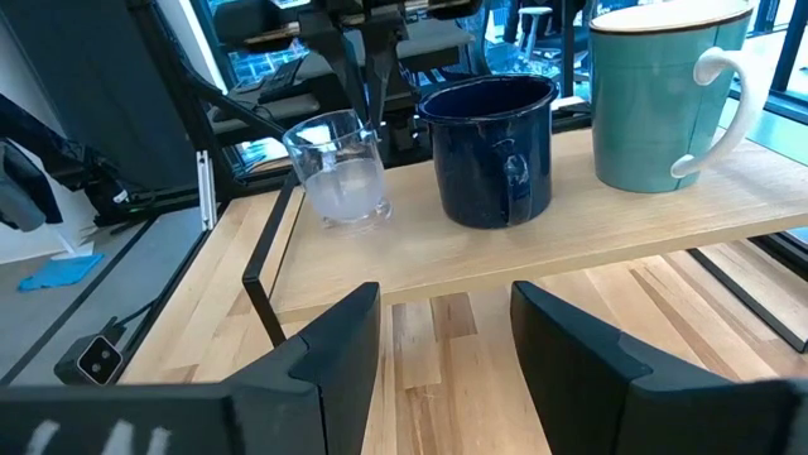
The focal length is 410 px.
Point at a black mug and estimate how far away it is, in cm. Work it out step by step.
Pixel: (490, 149)
Edges: (433, 151), (551, 151)
Size in pixels = 551 - 433 = 118 px
Physical size ≈ 8.4 cm
Depth = focal length * physical size / size in pixels = 410 * 8.4 / 118 = 29.2 cm
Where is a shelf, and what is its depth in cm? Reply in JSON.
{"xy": [530, 247], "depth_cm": 28.6}
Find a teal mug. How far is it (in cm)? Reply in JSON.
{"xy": [663, 94], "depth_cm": 26.5}
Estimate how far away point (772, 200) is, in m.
0.28
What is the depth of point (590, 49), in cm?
29.3
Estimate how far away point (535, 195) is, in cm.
30.2
